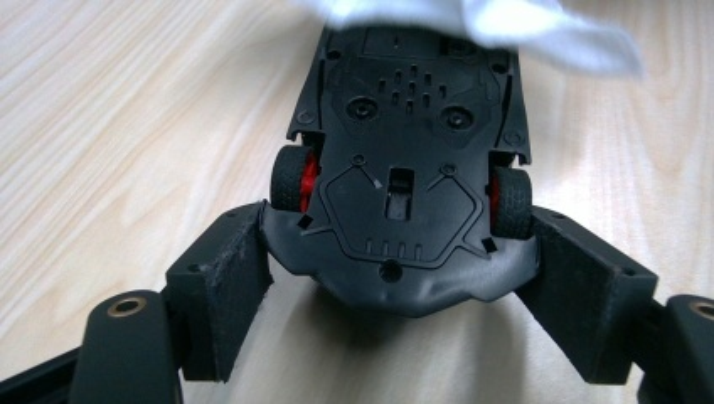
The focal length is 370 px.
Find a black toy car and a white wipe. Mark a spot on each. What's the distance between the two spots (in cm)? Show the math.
Black toy car: pixel (398, 214), depth ≈ 8.0 cm
White wipe: pixel (529, 26), depth ≈ 9.6 cm
Offset across the image ≈ 6.1 cm
Depth offset = 9.6 - 8.0 = 1.6 cm
Straight-line distance = √(offset across the image² + depth offset²) = √(6.1² + 1.6²) = 6.3 cm
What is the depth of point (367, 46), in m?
0.100
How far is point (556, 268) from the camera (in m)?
0.076
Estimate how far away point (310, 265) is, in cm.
7.5
